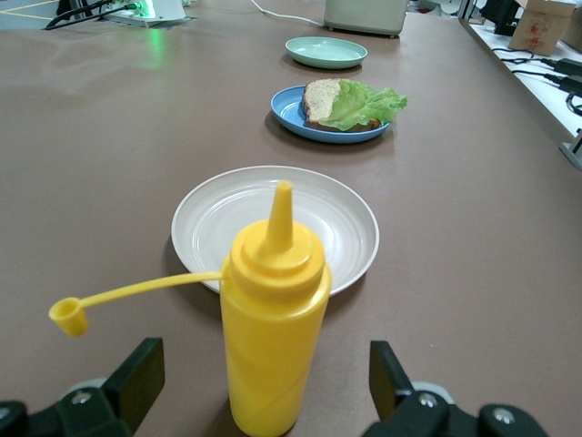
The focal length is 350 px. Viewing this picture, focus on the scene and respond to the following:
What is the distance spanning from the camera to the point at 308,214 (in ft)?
1.253

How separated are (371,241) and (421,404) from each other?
240 mm

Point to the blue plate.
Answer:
(288, 111)

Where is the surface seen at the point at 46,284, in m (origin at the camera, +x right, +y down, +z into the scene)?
(-0.208, 0.054, 0.294)

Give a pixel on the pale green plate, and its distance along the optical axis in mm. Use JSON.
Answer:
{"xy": [326, 51], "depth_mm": 880}

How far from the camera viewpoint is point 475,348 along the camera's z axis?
0.279m

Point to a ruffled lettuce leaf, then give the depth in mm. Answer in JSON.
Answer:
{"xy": [364, 106], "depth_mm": 547}

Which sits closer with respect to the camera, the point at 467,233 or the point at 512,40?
the point at 467,233

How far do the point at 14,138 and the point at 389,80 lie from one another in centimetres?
69.0

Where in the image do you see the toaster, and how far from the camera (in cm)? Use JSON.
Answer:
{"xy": [366, 14], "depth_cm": 106.0}

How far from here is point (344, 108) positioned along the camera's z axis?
1.738 ft

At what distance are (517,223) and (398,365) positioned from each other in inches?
14.43

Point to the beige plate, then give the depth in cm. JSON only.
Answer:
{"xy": [350, 228], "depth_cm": 36.2}

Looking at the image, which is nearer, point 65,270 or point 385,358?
point 385,358

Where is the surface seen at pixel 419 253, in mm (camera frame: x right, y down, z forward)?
(129, 34, 359)

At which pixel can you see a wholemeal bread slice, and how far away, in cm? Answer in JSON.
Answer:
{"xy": [320, 98], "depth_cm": 57.9}

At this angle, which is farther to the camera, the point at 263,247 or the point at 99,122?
the point at 99,122

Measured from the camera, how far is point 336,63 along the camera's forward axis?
0.782 metres

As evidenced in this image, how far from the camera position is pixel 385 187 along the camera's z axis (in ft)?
1.469

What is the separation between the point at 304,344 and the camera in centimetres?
14.7

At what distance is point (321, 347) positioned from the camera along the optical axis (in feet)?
0.886

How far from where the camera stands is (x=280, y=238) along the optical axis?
13.1 centimetres

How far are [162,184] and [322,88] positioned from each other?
1.091 feet
